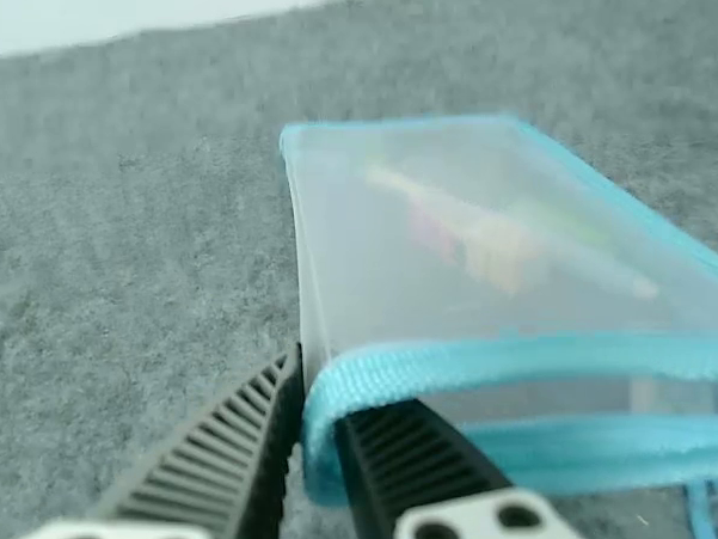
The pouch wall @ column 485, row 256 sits 237 mm from the camera.
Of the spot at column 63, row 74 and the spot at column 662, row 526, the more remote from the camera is the spot at column 63, row 74.
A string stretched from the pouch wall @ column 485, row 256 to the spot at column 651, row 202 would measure 93 mm.
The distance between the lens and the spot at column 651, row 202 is 261 mm.
